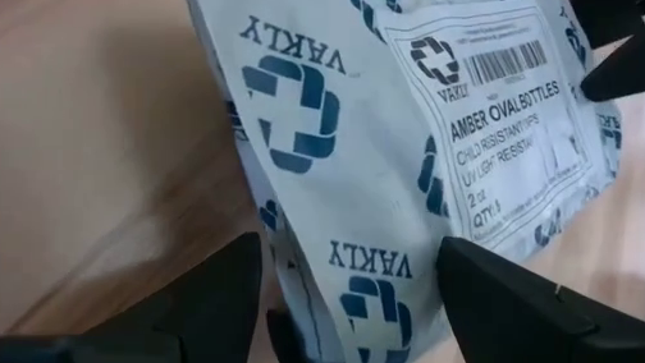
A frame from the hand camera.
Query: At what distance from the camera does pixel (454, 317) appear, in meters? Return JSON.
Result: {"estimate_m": 0.095}
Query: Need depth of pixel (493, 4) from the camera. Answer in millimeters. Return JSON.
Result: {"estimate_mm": 144}
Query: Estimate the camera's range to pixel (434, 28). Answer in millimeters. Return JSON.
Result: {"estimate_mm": 120}
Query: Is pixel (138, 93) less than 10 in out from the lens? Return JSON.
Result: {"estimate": true}
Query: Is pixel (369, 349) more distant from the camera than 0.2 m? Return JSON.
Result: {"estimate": false}
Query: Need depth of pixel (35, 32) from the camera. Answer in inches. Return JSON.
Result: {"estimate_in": 3.7}
